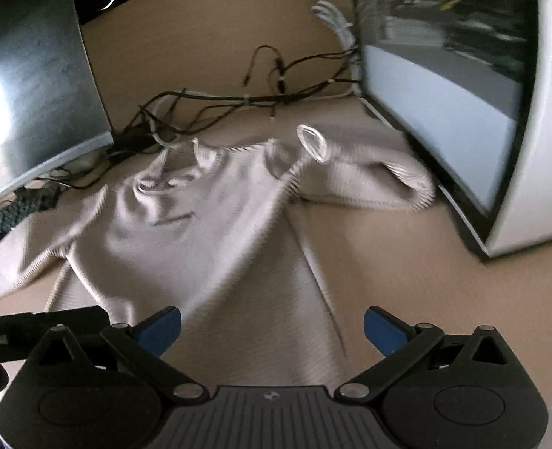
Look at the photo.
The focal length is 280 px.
the surface at column 263, row 60 depth (from camera) ... 0.429 metres.
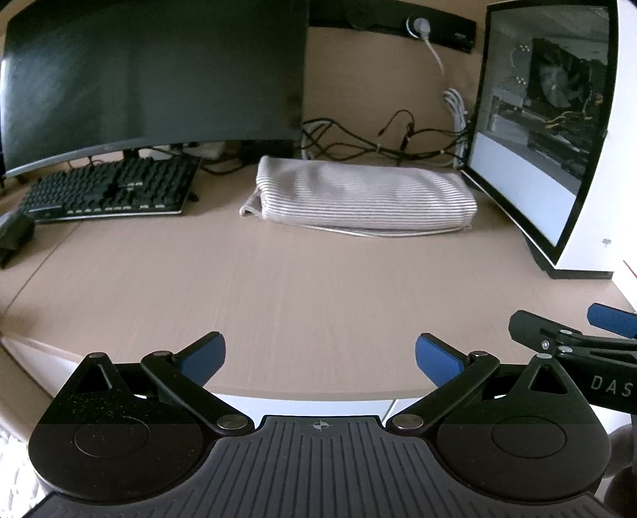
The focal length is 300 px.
the surface at column 506, row 138 depth (from camera) ... 0.419 metres.
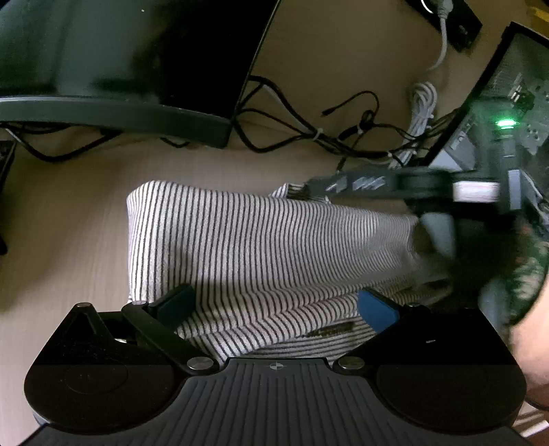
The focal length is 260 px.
the dark monitor at column 120, row 69 depth (from camera) ... 0.095 metres.
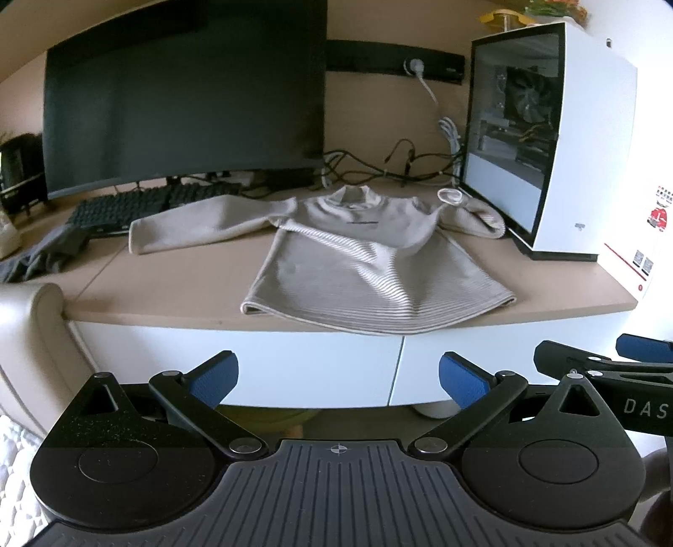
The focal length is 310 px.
the large dark monitor at column 185, row 105 depth (from camera) ... 0.498 metres.
